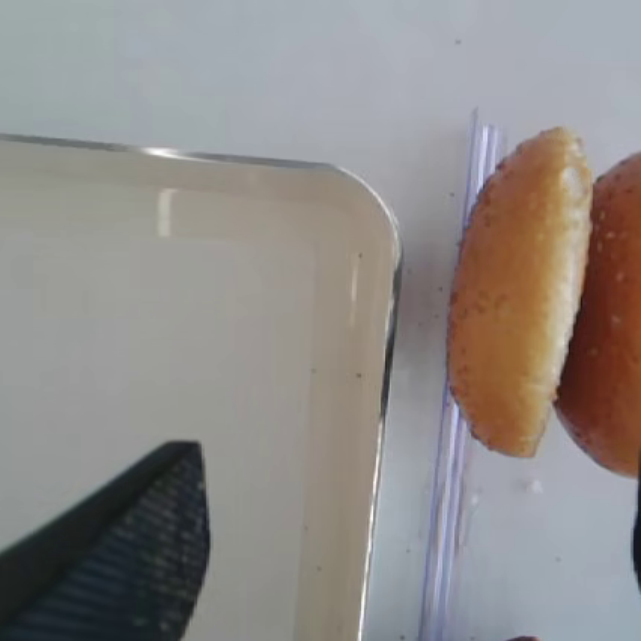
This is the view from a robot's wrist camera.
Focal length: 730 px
to get to the top bun @ 516,289, which way does the gripper go and how far on each axis
Report lengths in inches.
Right: 0.9 in; up: 0.6 in; forward: 2.3 in

Please say whether the tray @ 142,297 lies to the right of the robot's hand. (yes/no)
No

Estimate the distance from the camera to the tray @ 142,297. Report lengths in inches.
10.4 in

